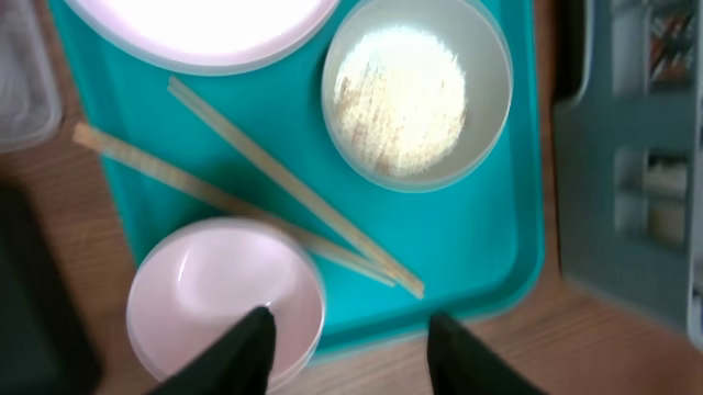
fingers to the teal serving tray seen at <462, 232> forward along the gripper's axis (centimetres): 17.9
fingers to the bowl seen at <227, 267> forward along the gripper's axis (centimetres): 13.9
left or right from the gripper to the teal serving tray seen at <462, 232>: right
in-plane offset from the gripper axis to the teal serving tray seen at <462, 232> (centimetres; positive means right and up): (9.1, -8.0)
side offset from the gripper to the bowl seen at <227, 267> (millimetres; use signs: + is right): -90
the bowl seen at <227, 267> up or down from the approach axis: down
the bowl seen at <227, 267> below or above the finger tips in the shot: above
